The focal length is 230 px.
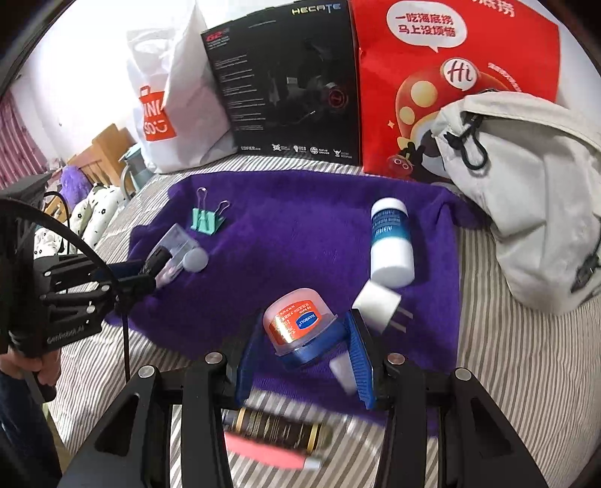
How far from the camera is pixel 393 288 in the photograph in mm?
180

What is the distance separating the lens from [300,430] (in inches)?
5.00

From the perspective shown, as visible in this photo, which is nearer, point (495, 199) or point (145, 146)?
point (495, 199)

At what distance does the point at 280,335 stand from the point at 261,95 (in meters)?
0.301

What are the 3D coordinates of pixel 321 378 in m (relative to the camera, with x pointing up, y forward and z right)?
(-0.089, 0.152, 0.012)

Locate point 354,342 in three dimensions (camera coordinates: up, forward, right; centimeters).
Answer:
(-3.8, 9.5, 2.2)

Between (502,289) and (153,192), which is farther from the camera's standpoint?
(153,192)

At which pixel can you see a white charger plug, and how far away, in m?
(378, 306), 0.153 m

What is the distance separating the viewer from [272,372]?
0.525ft

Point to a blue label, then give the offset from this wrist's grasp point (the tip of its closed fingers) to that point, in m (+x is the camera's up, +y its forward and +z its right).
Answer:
(391, 240), offset (0.049, 0.042, 0.066)

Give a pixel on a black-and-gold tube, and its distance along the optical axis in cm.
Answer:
(278, 428), 12.9 cm

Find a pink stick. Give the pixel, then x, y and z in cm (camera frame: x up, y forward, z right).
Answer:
(271, 449), at (-13.7, 11.9, -2.4)

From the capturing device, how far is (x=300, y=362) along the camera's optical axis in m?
0.096

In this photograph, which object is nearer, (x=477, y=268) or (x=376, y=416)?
(x=376, y=416)

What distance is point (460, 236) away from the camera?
206 mm

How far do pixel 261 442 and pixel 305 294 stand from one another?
0.396 ft

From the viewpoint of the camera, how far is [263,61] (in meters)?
0.208

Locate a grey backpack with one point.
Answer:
(526,210)

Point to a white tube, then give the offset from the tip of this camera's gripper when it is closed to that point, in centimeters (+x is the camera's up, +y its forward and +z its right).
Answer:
[342, 370], offset (-3.6, 0.2, 2.2)

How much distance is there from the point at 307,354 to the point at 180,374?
0.055 metres

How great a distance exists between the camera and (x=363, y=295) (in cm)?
16.0

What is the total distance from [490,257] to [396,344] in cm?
14.2

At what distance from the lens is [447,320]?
0.135 metres
